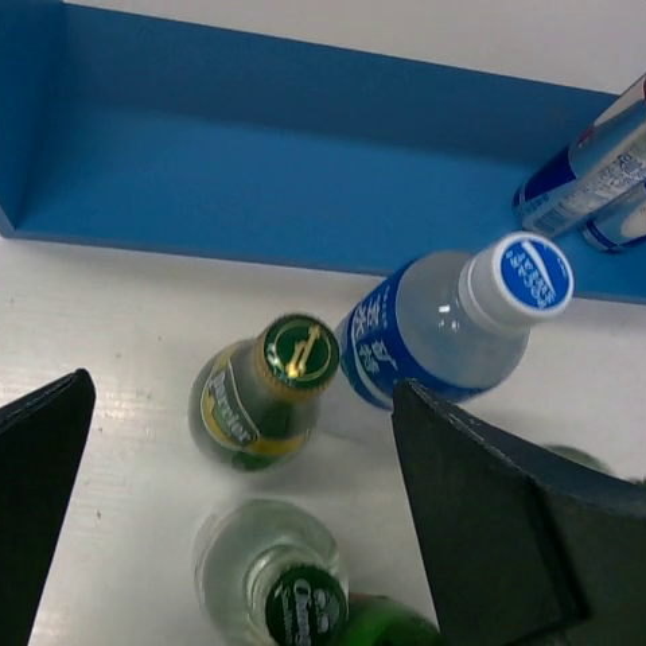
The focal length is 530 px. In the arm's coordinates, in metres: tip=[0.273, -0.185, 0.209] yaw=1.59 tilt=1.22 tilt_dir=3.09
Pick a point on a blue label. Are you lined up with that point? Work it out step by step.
Blue label: at (534, 269)
Where the gripper would land if lowered vertically: (208, 433)
Error right in the image ~ 0.093 m
Error up in the image ~ 0.041 m
Image right, in the arm's axes = (cos(yaw), sin(yaw)) = (cos(1.59), sin(1.59)) = (-0.019, 1.000)
Image up, in the arm's axes = (-sin(yaw), cos(yaw)) = (-1.000, -0.019)
Move = error right * image right + error up * image up = 0.093 * (-0.019, 1.000) + 0.041 * (-1.000, -0.019) = (-0.043, 0.092) m
Target = tip + move = (0.273, -0.185) + (-0.043, 0.092) = (0.230, -0.093) m
Distance to move = sqrt((-0.043)**2 + 0.092**2) = 0.102 m
Lined up (within 0.02 m)? 0.102 >= 0.02, so no
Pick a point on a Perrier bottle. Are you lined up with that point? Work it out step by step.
Perrier bottle: at (253, 400)
Where the gripper would land if lowered vertically: (208, 433)
Error right in the image ~ 0.013 m
Error up in the image ~ 0.007 m
Image right, in the arm's axes = (cos(yaw), sin(yaw)) = (cos(1.59), sin(1.59)) = (-0.019, 1.000)
Image up, in the arm's axes = (-sin(yaw), cos(yaw)) = (-1.000, -0.019)
Move = error right * image right + error up * image up = 0.013 * (-0.019, 1.000) + 0.007 * (-1.000, -0.019) = (-0.007, 0.013) m
Target = tip + move = (0.273, -0.185) + (-0.007, 0.013) = (0.266, -0.172) m
Distance to move = sqrt((-0.007)**2 + 0.013**2) = 0.015 m
Lined up (within 0.02 m)? 0.015 < 0.02, so yes
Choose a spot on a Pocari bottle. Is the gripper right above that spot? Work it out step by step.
Pocari bottle: at (447, 323)
Where the gripper would land if lowered vertically: (208, 433)
Error right in the image ~ 0.080 m
Error up in the image ~ 0.032 m
Image right, in the arm's axes = (cos(yaw), sin(yaw)) = (cos(1.59), sin(1.59)) = (-0.019, 1.000)
Image up, in the arm's axes = (-sin(yaw), cos(yaw)) = (-1.000, -0.019)
Move = error right * image right + error up * image up = 0.080 * (-0.019, 1.000) + 0.032 * (-1.000, -0.019) = (-0.034, 0.079) m
Target = tip + move = (0.273, -0.185) + (-0.034, 0.079) = (0.239, -0.106) m
Distance to move = sqrt((-0.034)**2 + 0.079**2) = 0.086 m
Lined up (within 0.02 m)? 0.086 >= 0.02, so no
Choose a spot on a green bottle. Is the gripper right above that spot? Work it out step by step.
Green bottle: at (378, 619)
Where the gripper would land if lowered vertically: (208, 433)
Error right in the image ~ 0.094 m
Error up in the image ~ -0.086 m
Image right, in the arm's axes = (cos(yaw), sin(yaw)) = (cos(1.59), sin(1.59)) = (-0.019, 1.000)
Image up, in the arm's axes = (-sin(yaw), cos(yaw)) = (-1.000, -0.019)
Move = error right * image right + error up * image up = 0.094 * (-0.019, 1.000) + (-0.086) * (-1.000, -0.019) = (0.084, 0.096) m
Target = tip + move = (0.273, -0.185) + (0.084, 0.096) = (0.357, -0.089) m
Distance to move = sqrt(0.084**2 + 0.096**2) = 0.128 m
Lined up (within 0.02 m)? 0.128 >= 0.02, so no
